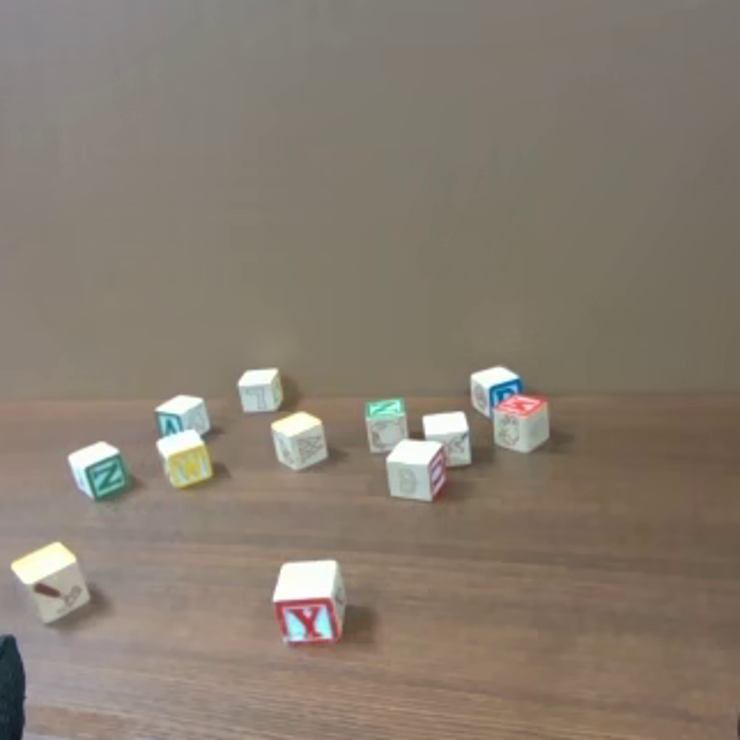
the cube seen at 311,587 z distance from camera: 15 inches
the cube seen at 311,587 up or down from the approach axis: down
